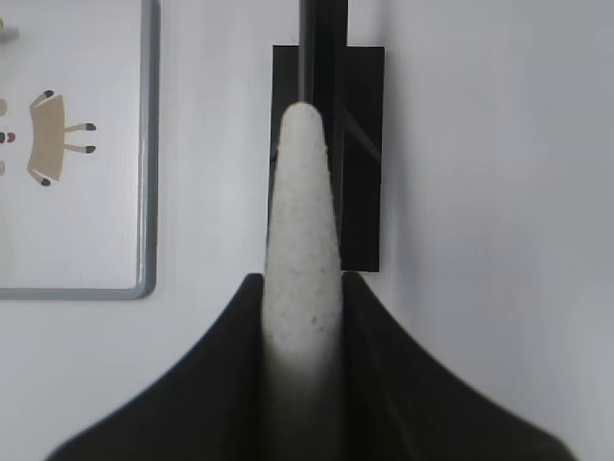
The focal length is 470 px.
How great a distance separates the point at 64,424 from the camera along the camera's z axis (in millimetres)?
333

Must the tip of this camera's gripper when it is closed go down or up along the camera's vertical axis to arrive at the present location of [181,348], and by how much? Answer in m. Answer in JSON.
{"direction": "down", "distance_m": 0.069}

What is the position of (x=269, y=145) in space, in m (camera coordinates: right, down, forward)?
(-0.028, -0.047, 0.332)

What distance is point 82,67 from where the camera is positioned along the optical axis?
0.333 m

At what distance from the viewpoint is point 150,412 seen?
0.215 feet

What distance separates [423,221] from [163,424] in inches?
11.14

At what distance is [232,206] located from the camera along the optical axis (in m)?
0.332

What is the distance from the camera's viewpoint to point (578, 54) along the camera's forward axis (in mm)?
325

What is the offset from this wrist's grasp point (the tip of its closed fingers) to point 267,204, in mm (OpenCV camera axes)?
(-28, -32, 210)

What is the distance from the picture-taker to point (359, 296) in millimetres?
103

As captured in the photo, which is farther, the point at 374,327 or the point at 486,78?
the point at 486,78

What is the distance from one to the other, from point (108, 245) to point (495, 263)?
267 millimetres

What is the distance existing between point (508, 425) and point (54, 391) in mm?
354

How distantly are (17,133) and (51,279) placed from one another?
10.6 centimetres

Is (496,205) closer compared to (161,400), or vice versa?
(161,400)

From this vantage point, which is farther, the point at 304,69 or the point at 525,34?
the point at 525,34

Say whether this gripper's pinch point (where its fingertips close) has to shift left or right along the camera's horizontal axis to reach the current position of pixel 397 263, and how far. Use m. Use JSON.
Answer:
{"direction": "right", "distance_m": 0.063}

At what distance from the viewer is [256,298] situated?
10.3 centimetres

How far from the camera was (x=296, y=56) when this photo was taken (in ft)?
1.069

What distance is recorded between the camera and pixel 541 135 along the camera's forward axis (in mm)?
325

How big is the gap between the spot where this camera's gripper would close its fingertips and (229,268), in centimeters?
21.7

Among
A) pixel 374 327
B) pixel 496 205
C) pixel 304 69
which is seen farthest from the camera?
pixel 496 205

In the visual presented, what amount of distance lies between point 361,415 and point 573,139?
30.7cm

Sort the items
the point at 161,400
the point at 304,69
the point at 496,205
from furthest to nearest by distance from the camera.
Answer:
the point at 496,205
the point at 304,69
the point at 161,400

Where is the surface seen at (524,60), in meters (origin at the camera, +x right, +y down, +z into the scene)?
(0.148, -0.104, 0.327)

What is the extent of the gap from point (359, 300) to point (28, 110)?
1.063ft

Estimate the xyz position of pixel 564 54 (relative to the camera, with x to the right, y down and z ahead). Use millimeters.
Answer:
(175, -109, 326)
